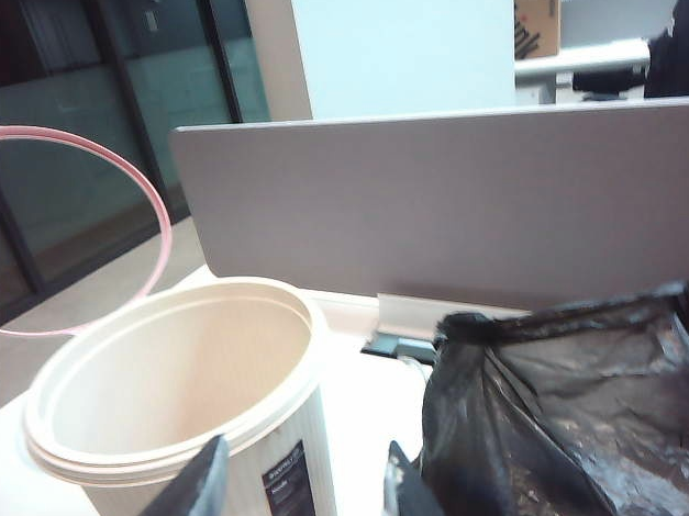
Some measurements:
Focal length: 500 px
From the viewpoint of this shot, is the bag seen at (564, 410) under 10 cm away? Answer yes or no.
no
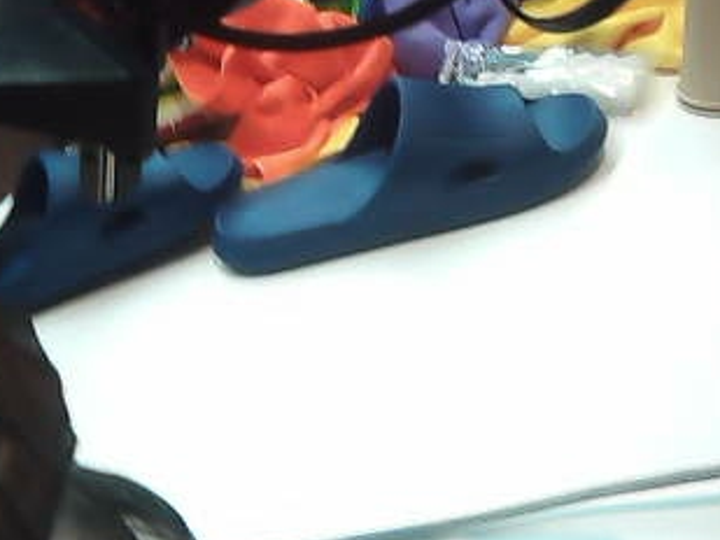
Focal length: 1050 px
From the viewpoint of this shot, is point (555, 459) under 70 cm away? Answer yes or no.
yes
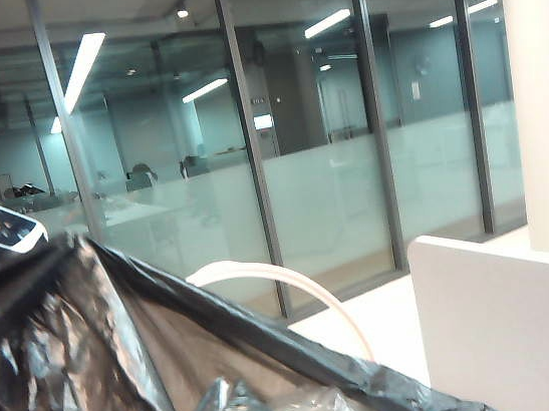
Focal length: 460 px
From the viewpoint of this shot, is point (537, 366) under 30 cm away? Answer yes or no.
no
